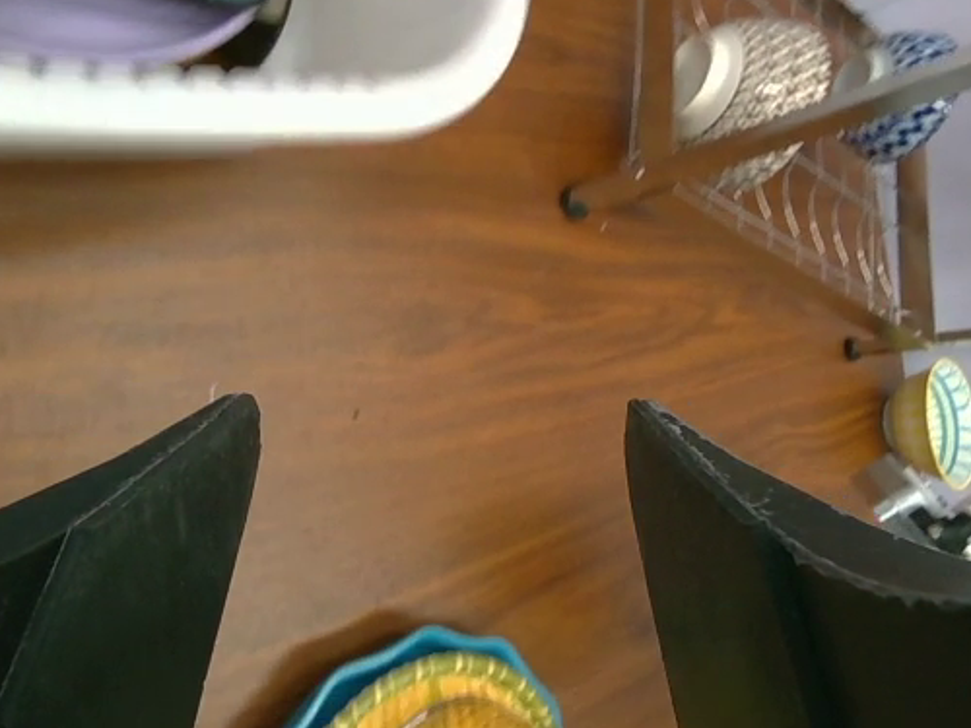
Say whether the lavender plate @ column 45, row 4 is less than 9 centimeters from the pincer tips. Nope.
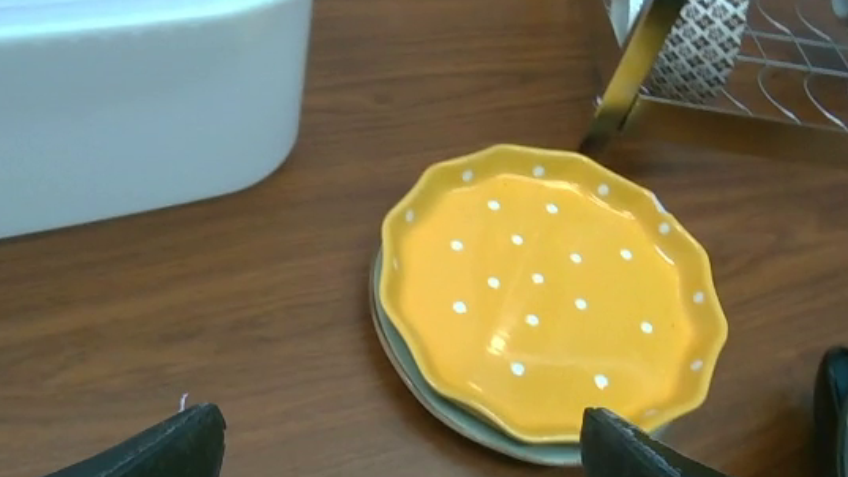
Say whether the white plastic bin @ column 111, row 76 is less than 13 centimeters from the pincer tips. Nope.
